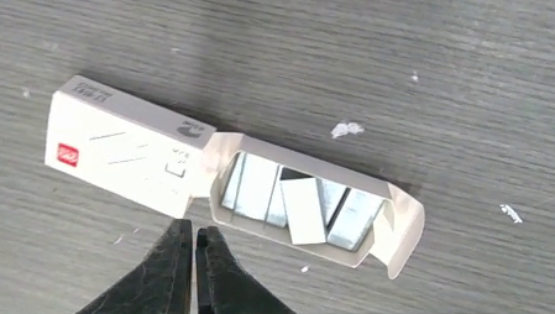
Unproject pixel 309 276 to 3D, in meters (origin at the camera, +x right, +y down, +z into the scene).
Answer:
(0.012, 0.048, 0.217)

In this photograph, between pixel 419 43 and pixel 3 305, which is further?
pixel 3 305

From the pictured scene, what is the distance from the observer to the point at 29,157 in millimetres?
202

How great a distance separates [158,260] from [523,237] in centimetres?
14.2

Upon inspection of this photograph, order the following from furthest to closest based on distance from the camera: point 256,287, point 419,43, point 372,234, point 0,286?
point 0,286 > point 372,234 > point 419,43 > point 256,287

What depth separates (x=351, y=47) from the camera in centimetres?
17.2

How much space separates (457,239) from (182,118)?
0.355 feet

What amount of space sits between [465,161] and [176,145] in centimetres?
9.6

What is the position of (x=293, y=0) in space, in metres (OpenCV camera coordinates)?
(0.004, -0.048, 0.167)

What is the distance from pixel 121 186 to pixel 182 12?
0.202 ft

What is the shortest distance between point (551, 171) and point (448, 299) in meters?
0.063

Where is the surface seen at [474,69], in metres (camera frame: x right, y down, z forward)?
(0.059, -0.026, 0.173)

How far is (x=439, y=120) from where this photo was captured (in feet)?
0.594

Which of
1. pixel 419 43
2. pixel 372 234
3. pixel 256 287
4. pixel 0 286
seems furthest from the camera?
pixel 0 286

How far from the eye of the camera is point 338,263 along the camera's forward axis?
212 mm

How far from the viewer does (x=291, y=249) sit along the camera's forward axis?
211 millimetres

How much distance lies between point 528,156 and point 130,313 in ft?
0.487

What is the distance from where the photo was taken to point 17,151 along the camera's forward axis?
20.1cm

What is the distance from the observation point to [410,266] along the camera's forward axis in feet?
0.688

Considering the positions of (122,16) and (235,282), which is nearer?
(235,282)

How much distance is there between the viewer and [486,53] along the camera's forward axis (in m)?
0.170

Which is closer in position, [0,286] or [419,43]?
[419,43]

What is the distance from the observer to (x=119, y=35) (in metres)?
0.176
